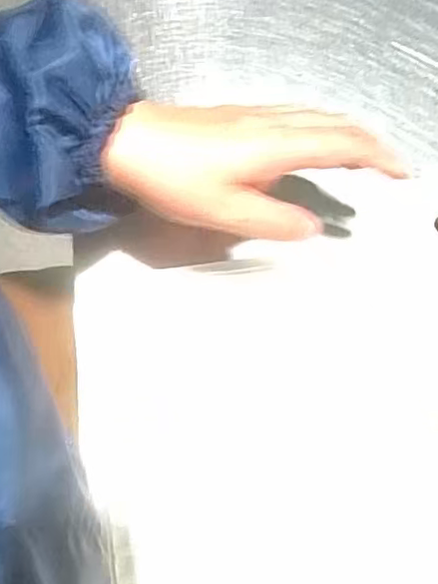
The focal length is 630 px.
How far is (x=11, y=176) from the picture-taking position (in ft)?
1.07

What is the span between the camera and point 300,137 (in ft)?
1.09

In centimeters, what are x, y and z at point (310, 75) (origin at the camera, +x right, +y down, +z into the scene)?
(7.4, -17.8, 49.1)

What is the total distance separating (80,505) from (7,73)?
0.21 meters

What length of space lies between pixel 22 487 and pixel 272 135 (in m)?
0.21

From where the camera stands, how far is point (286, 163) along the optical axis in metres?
0.33

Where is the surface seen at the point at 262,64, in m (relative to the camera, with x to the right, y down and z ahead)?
(0.036, -0.188, 0.490)

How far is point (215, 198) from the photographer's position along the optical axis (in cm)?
32.8

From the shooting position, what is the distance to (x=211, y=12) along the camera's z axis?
49.3 centimetres

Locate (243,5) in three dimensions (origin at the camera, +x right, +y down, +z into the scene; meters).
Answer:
(0.021, -0.243, 0.498)

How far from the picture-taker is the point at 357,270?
48.0cm

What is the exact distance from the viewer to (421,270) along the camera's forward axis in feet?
1.58

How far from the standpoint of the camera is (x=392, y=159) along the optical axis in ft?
1.14

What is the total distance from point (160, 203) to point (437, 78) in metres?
0.30

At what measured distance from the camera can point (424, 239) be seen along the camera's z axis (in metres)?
0.48
